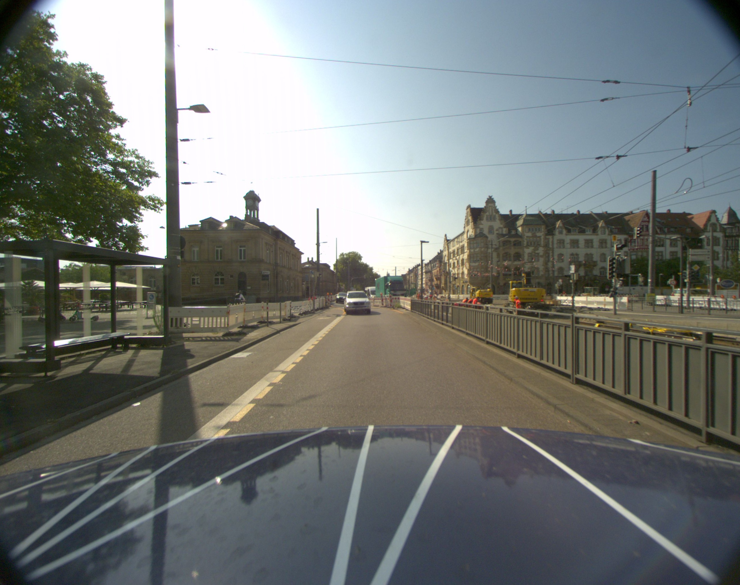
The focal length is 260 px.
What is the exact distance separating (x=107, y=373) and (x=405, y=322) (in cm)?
1134

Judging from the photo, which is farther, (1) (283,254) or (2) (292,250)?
(2) (292,250)

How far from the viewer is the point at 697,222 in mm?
65399

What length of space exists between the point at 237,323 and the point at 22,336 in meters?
7.45

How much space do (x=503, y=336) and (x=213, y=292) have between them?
39767mm

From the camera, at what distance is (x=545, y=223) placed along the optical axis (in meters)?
62.5

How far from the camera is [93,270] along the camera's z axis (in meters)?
6.78

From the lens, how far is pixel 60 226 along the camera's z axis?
62.4ft

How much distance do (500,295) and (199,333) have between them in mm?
59676

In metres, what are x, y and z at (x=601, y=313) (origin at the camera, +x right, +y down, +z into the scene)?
(16.31, 1.31, 18.41)

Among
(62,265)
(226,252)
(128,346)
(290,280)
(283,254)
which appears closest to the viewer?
(62,265)

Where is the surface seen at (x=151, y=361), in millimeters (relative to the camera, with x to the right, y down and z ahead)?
(-5377, 1607, 6347)

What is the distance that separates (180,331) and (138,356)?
2.24 m

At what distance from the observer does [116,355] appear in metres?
6.93

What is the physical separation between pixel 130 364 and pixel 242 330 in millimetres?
5185

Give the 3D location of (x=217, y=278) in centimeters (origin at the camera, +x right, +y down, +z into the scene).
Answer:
(-2217, -245, 3734)

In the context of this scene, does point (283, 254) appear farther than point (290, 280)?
No

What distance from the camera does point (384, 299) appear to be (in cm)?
2841

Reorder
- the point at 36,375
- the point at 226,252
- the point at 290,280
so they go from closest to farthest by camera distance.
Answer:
the point at 36,375, the point at 226,252, the point at 290,280

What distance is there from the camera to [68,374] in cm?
535

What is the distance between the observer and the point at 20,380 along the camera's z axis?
4.50m

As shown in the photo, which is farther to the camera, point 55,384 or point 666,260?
point 666,260

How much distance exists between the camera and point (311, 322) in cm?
1566
